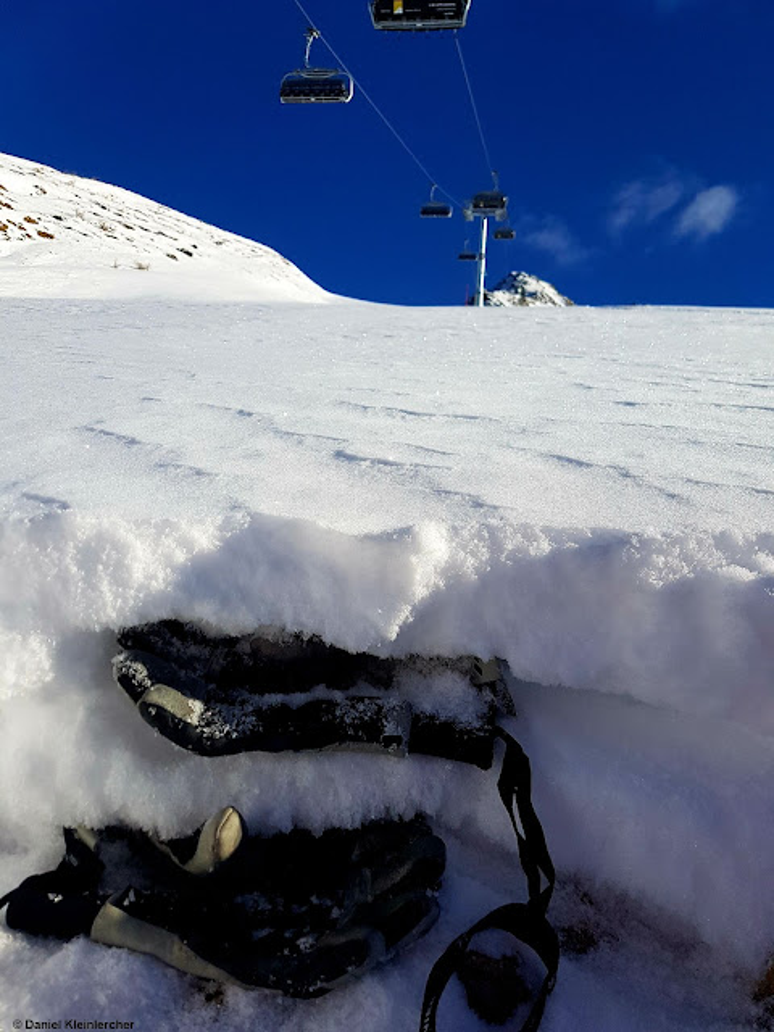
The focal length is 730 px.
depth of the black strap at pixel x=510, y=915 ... 0.444 m
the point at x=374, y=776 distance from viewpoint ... 0.502 m
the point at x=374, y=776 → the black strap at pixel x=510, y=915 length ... 0.120 m
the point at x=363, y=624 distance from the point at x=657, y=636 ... 0.190 m
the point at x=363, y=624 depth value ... 0.496 m
